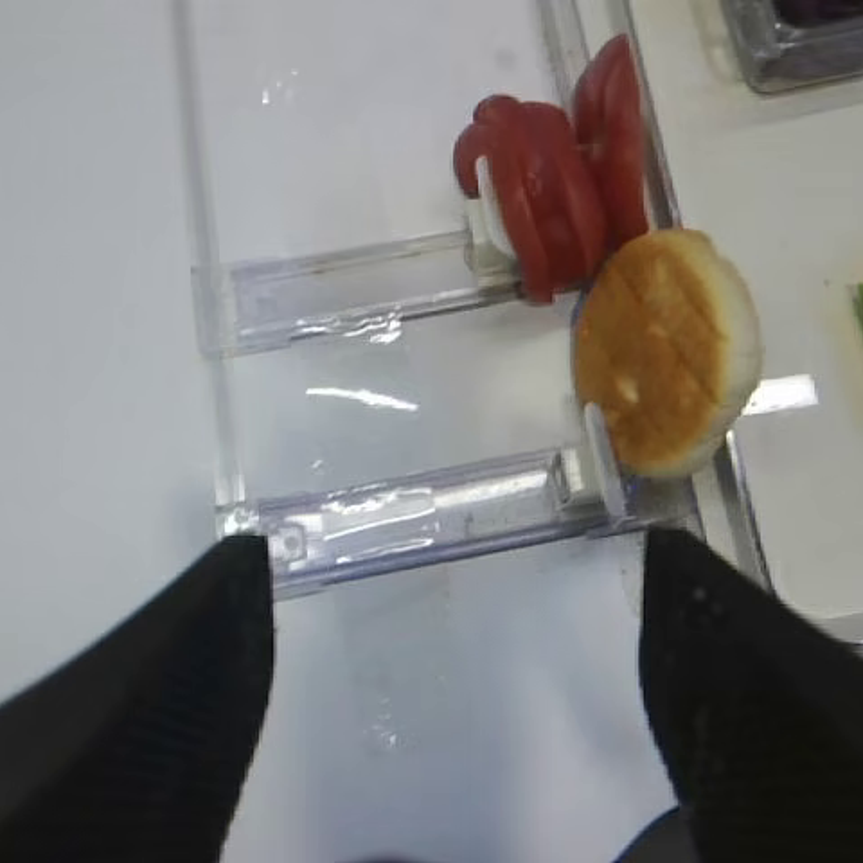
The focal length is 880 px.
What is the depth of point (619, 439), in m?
0.325
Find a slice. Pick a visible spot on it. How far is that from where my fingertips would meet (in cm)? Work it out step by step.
Where the fingertips would meet: pixel (459, 592), depth ≈ 12.1 cm
Slice: pixel (667, 342), depth ≈ 30.4 cm
Forward = object depth - fingertip depth = 30.4 - 12.1 = 18.3 cm
Right of the fingertips ≈ 7.4 cm
Down from the fingertips ≈ -4.4 cm
Total distance = √(forward² + right² + down²) = √(18.3² + 7.4² + (-4.4)²) = 20.2 cm
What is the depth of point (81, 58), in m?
0.411
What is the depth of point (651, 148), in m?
0.385
